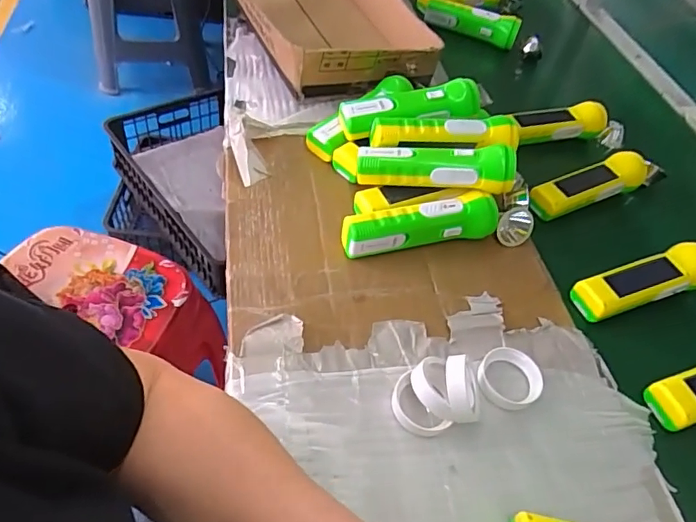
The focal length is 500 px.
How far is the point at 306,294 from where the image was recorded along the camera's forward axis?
1.527 feet

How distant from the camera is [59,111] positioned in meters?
1.666

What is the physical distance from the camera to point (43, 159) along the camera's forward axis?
5.782ft

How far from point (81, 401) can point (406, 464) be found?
244 millimetres

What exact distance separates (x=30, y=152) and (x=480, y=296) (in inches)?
71.66

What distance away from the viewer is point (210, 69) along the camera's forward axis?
5.608 feet

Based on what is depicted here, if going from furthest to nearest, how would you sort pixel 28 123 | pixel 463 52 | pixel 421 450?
pixel 28 123, pixel 463 52, pixel 421 450

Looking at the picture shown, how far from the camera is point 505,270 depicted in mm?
510

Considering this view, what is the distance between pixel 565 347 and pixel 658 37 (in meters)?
0.679

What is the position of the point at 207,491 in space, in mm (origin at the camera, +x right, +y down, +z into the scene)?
(-71, 117, 255)

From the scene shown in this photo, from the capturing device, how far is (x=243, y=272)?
1.554ft

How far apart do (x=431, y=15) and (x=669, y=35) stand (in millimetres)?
412

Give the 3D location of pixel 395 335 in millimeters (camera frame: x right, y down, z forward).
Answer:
(43, 67, 450)

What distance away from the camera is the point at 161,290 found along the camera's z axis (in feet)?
2.360

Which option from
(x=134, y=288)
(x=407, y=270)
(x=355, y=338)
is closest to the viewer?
(x=355, y=338)

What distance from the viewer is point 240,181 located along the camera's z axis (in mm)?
546

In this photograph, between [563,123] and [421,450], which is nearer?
[421,450]

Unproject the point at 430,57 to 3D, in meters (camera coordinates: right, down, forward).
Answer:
(0.101, -0.250, 0.619)

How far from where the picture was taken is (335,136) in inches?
22.13

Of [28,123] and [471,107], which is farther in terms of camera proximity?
[28,123]

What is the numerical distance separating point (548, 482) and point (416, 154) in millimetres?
315

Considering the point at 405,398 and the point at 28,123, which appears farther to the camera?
the point at 28,123

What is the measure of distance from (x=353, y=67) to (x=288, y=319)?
1.076 feet
